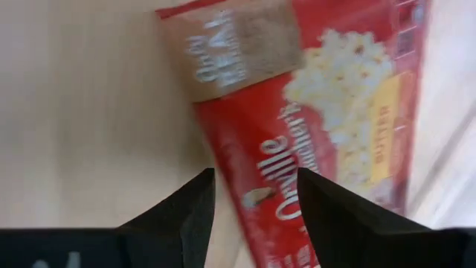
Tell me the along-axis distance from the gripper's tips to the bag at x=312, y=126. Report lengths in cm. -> About 1.3 cm
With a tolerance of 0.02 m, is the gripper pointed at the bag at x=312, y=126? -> No
